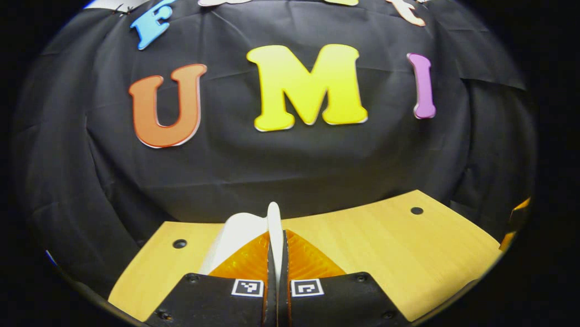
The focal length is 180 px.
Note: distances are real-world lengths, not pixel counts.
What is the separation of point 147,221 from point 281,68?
807 millimetres

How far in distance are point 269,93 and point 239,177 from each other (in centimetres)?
28.8

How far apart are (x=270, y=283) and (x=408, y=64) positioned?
2.314 feet

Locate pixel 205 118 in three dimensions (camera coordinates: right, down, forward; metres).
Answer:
(-0.240, -0.145, 0.447)

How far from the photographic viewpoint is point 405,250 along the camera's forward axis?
1.115 ft

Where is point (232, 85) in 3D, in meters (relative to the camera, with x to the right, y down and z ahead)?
(-0.162, -0.248, 0.431)

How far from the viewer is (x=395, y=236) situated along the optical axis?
0.406m

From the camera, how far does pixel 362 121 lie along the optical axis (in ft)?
1.621

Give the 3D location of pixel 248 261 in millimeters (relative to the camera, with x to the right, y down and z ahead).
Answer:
(-23, 64, 84)

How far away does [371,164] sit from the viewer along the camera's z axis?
53.8 centimetres

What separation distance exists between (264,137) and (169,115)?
0.312 m

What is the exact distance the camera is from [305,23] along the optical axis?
38.2 cm

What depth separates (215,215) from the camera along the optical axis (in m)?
0.527

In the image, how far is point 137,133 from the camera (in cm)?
41.5

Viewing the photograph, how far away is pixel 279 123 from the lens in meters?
0.472

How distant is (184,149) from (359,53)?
64.7 cm

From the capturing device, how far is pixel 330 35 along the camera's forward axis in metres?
0.402

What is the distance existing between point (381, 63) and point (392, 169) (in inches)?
16.39

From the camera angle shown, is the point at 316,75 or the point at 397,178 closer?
the point at 316,75
